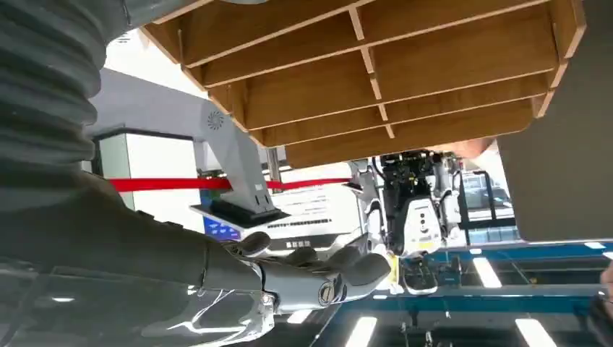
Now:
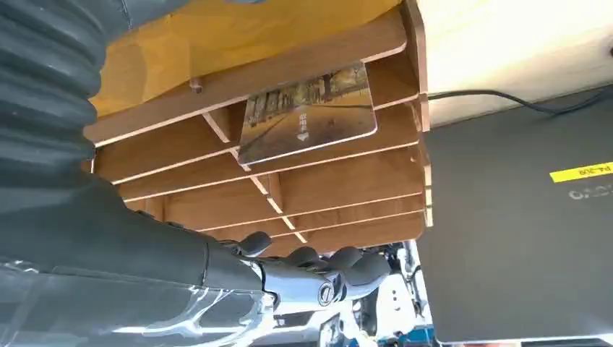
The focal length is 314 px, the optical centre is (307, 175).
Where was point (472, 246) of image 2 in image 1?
[566, 147]
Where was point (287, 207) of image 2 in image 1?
[386, 91]
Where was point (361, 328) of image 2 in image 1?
[388, 247]
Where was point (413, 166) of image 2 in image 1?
[546, 37]
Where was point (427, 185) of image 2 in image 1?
[566, 57]
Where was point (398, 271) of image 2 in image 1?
[427, 196]
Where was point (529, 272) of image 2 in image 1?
out of view
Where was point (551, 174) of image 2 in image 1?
out of view
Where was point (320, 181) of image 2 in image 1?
[427, 60]
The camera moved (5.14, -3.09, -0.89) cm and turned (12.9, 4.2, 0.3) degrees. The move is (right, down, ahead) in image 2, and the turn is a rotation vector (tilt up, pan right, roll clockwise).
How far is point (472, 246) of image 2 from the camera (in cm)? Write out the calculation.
In image 1: (566, 147)
Lens distortion: small
With the camera's turn undone = (566, 147) rotated by (-12.9, -4.2, -0.3) degrees = (531, 216)
Shift in x = 531 − 472 = 59 px
Pixels from centre = 531 − 307 = 224 px
Depth = (focal length × move right − pixels from centre × move ahead) / shift = (314 × 5.14 − 224 × (-0.89)) / 59 = (1613.96 − (-199.36)) / 59 = 1813.32 / 59 = 30.7 cm
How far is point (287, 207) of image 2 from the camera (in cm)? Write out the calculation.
In image 1: (386, 91)
Lens distortion: small
With the camera's turn undone = (386, 91) rotated by (-12.9, -4.2, -0.3) degrees = (359, 164)
Shift in x = 359 − 287 = 72 px
Pixels from centre = 359 − 307 = 52 px
Depth = (focal length × move right − pixels from centre × move ahead) / shift = (314 × 5.14 − 52 × (-0.89)) / 72 = (1613.96 − (-46.28)) / 72 = 1660.24 / 72 = 23.1 cm
